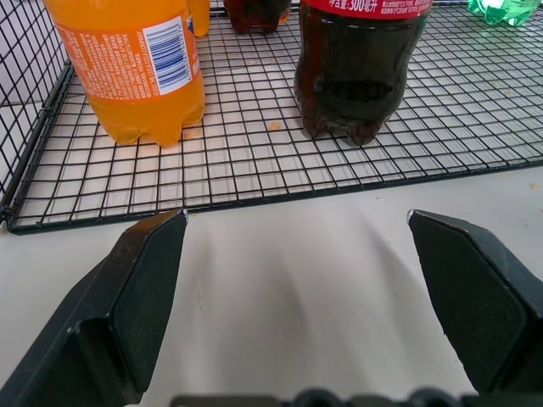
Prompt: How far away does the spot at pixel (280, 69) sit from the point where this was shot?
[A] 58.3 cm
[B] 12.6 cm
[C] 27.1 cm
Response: C

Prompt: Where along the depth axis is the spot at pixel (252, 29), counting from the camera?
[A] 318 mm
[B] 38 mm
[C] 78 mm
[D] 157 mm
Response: A

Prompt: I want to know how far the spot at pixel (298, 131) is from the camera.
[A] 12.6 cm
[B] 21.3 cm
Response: B

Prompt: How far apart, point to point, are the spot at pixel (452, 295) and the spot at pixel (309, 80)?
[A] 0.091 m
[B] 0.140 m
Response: B

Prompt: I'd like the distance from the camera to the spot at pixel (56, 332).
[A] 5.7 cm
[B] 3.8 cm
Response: A

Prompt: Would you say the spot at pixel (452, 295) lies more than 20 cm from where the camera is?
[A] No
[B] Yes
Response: A

